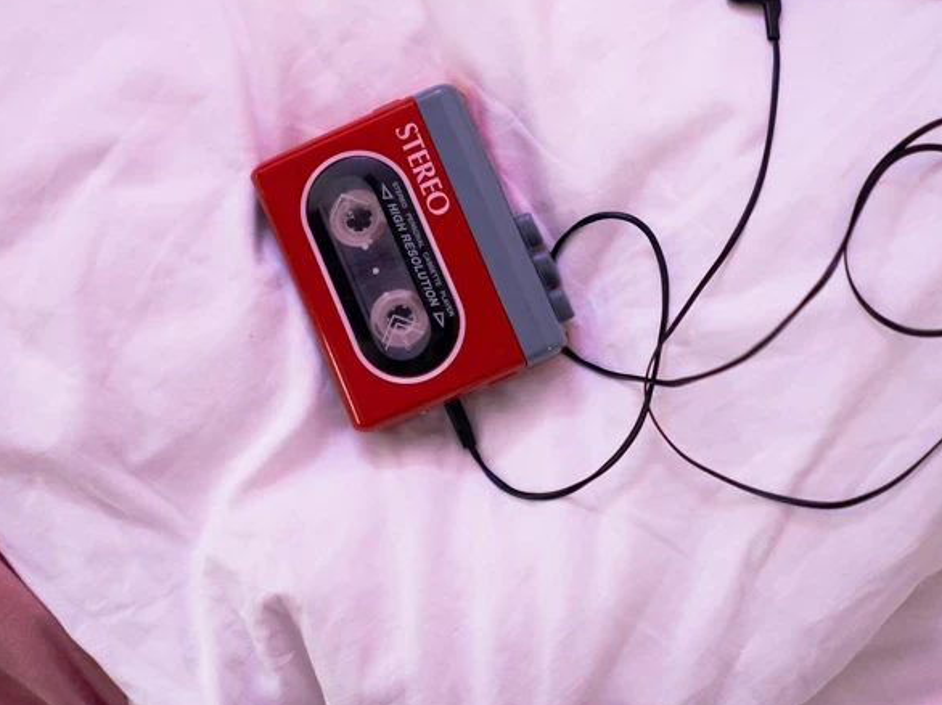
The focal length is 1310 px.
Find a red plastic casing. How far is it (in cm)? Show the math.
Pixel: (455, 256)
Edge pixels: (320, 137), (452, 397)
Size in pixels = √((452 - 320)² + (397 - 137)²) = 292 px
True size ≈ 11.1 cm
Depth = focal length × true size / size in pixels = 1310 × 11.1 / 292 = 49.8 cm
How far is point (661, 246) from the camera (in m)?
0.505
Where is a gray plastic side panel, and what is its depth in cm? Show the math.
Pixel: (491, 222)
Edge pixels: (433, 87), (548, 357)
Size in pixels = √((548 - 433)² + (357 - 87)²) = 293 px
True size ≈ 11.2 cm
Depth = focal length × true size / size in pixels = 1310 × 11.2 / 293 = 50.1 cm
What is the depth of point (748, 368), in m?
0.496
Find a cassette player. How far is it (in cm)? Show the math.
Pixel: (412, 259)
Edge pixels: (341, 127), (479, 384)
Size in pixels = √((479 - 341)² + (384 - 127)²) = 292 px
True size ≈ 11.2 cm
Depth = focal length × true size / size in pixels = 1310 × 11.2 / 292 = 50.2 cm
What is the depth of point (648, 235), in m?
0.502
